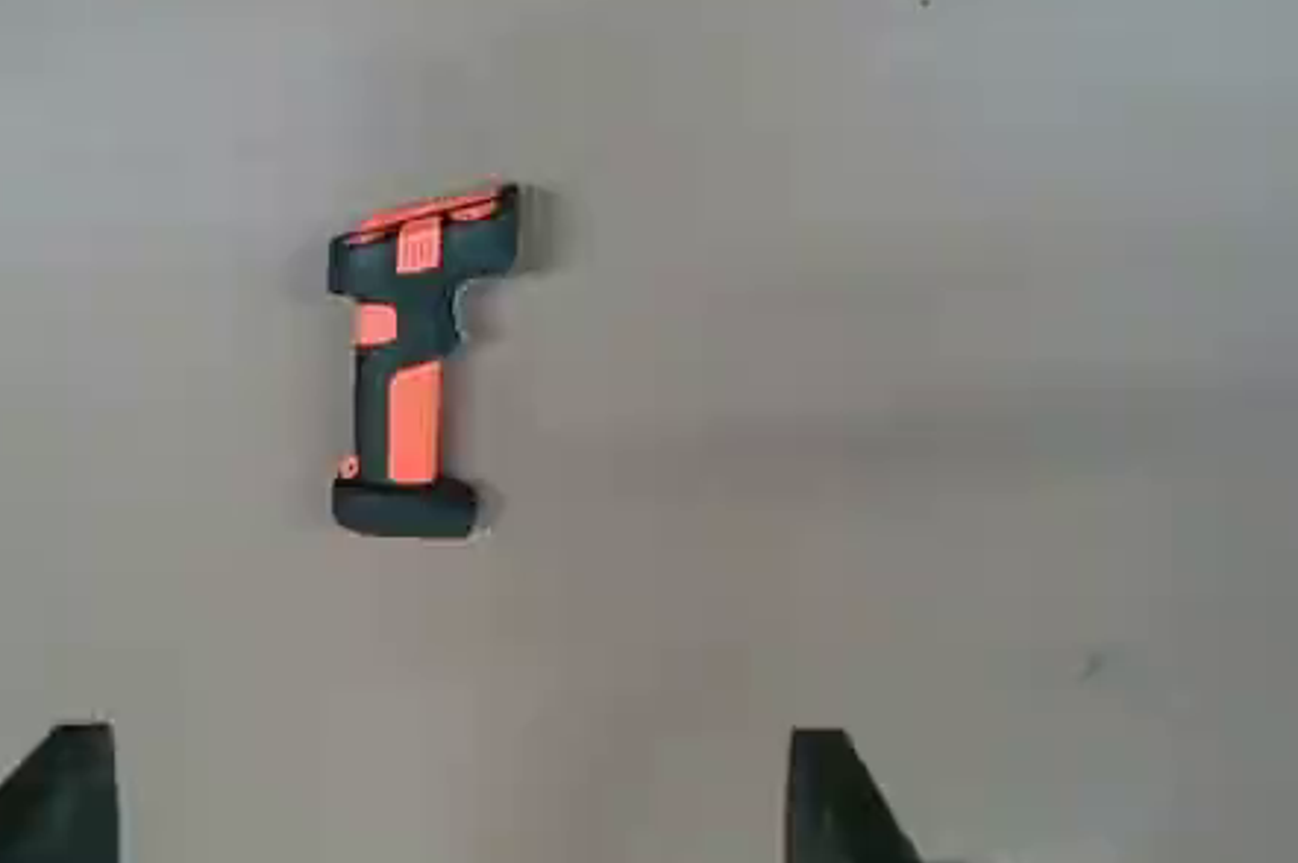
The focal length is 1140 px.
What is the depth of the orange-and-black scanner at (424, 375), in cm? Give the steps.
Physical span: about 18.4 cm
Edges: (424, 204), (424, 535)
Span in pixels = 535 - 204 = 331 px
Depth = focal length * physical span / span in pixels = 1140 * 18.4 / 331 = 63.4 cm
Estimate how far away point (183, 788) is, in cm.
67.6
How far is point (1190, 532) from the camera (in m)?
0.647
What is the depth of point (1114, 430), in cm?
63.7
